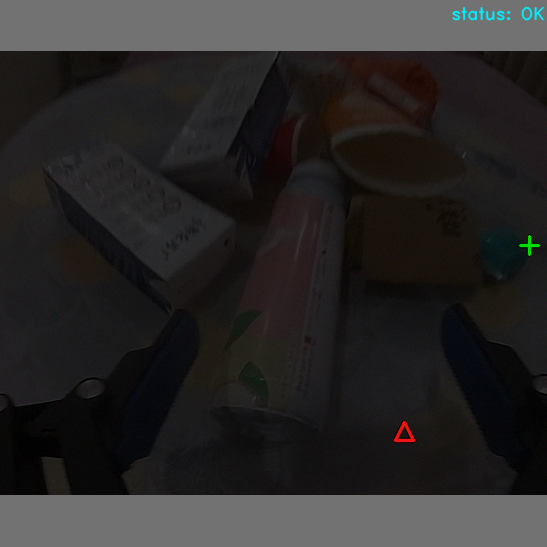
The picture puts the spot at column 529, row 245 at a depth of two hundred seventy-one millimetres.
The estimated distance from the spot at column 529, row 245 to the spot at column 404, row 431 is two hundred fifteen millimetres.
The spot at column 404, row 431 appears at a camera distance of one hundred seventy-five millimetres.
